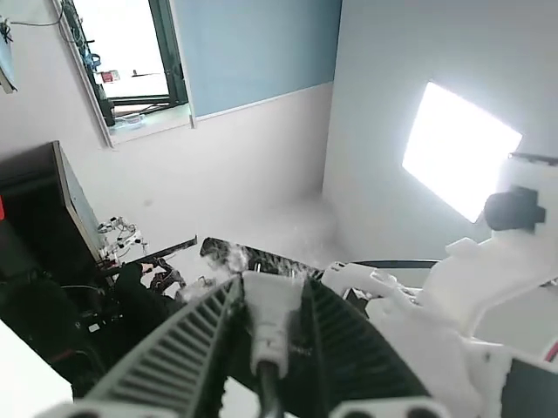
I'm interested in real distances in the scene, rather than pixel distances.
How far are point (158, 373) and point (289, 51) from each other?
2.609 meters

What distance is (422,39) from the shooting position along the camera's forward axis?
1.870 metres

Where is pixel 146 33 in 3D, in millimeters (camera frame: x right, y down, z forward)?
(-702, -936, 2075)

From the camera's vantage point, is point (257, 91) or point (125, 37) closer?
point (125, 37)

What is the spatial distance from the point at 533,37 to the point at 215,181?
2.062 metres

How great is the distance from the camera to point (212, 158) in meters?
2.738

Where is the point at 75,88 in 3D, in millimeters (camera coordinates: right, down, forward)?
(-1058, -640, 2047)

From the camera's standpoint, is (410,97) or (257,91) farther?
(257,91)

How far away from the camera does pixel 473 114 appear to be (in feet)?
5.502

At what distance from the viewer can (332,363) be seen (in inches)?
3.52

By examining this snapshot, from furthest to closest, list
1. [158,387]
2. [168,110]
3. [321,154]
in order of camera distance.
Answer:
[321,154] > [168,110] > [158,387]

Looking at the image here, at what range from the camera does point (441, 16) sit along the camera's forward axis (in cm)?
172.1

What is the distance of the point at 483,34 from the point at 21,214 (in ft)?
7.405

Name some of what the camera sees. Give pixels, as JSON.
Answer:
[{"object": "plug", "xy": [266, 322]}]

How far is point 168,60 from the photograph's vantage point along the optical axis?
220.0 centimetres

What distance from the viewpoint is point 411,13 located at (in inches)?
74.14

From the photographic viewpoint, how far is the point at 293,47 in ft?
8.084

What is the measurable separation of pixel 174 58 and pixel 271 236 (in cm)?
175.0
